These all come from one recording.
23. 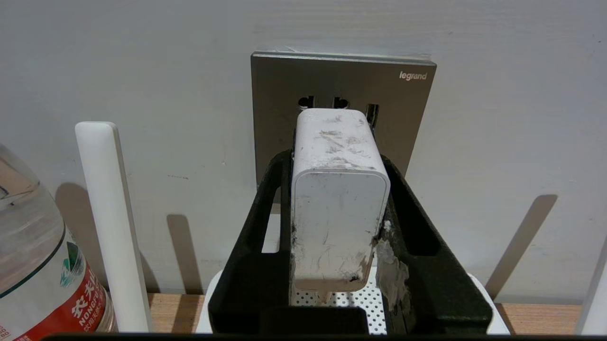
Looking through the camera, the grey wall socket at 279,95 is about 0.151 m away.
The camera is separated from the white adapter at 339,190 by 0.096 m.
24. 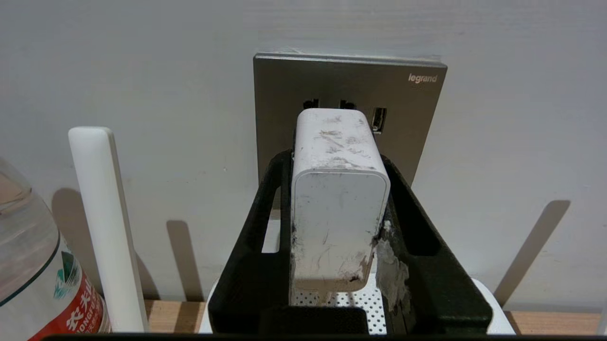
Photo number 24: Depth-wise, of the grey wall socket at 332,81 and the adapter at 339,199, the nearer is the adapter.
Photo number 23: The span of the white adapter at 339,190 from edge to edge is 0.031 m.
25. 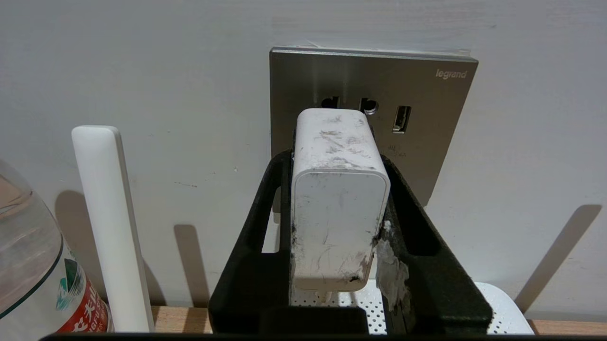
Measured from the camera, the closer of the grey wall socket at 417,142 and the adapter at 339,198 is the adapter.
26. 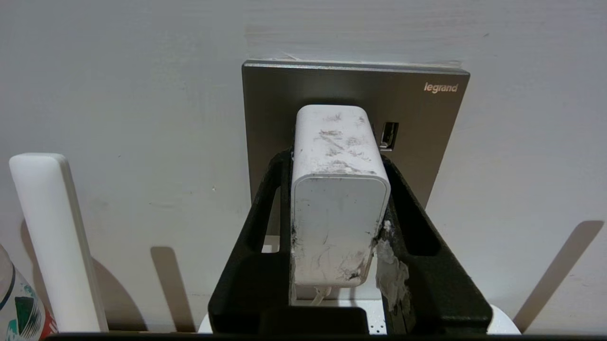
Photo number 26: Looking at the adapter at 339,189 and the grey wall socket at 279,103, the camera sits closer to the adapter.
